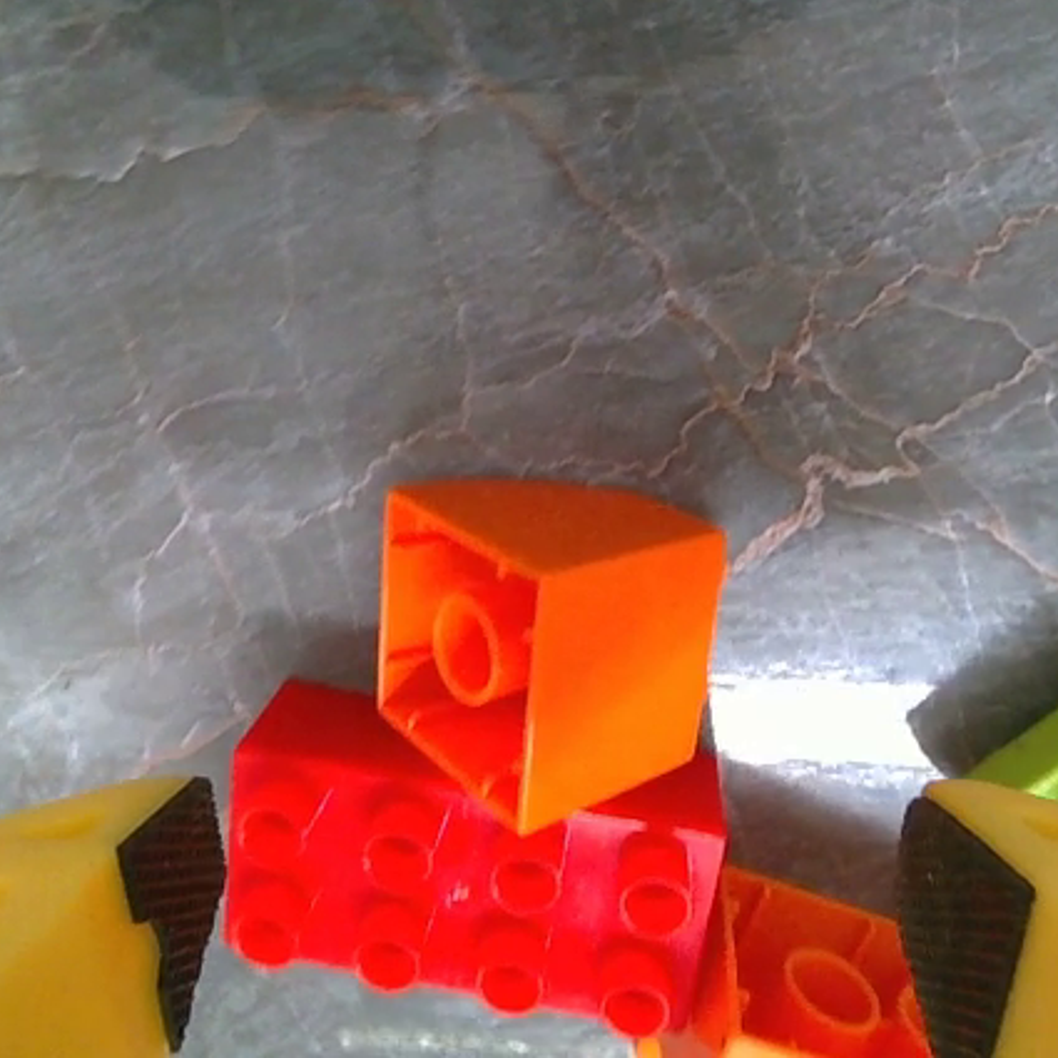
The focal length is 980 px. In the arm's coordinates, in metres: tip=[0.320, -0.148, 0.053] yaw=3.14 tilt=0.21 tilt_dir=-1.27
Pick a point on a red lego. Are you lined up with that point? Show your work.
Red lego: at (484, 884)
Spot straight below the gripper: (566, 752)
Gap right in the picture: about -0.012 m
Gap up in the picture: about -0.026 m
Picture right, in the arm's axes = (cos(yaw), sin(yaw)) = (cos(3.14), sin(3.14)) = (-1.000, 0.002)
Picture up, in the arm's axes = (-sin(yaw), cos(yaw)) = (-0.002, -1.000)
Move = gap right * picture right + gap up * picture up = -0.012 * (-1.000, 0.002) + (-0.026) * (-0.002, -1.000) = (0.012, 0.026) m
Goal = tip + move = (0.320, -0.148) + (0.012, 0.026) = (0.332, -0.122) m
Distance to move = sqrt(0.012^2 + 0.026^2) = 0.029 m
Lined up (within 0.02 m)? 0.029 >= 0.02, so no
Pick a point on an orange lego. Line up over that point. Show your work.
Orange lego: at (553, 648)
Spot straight below the gripper: (566, 752)
Gap right in the picture: about -0.001 m
Gap up in the picture: about 0.013 m
Picture right, in the arm's axes = (cos(yaw), sin(yaw)) = (cos(3.14), sin(3.14)) = (-1.000, 0.002)
Picture up, in the arm's axes = (-sin(yaw), cos(yaw)) = (-0.002, -1.000)
Move = gap right * picture right + gap up * picture up = -0.001 * (-1.000, 0.002) + 0.013 * (-0.002, -1.000) = (0.001, -0.013) m
Goal = tip + move = (0.320, -0.148) + (0.001, -0.013) = (0.321, -0.161) m
Distance to move = sqrt(0.001^2 + (-0.013)^2) = 0.013 m
Already lined up (within 0.02 m)? 0.013 < 0.02, so yes
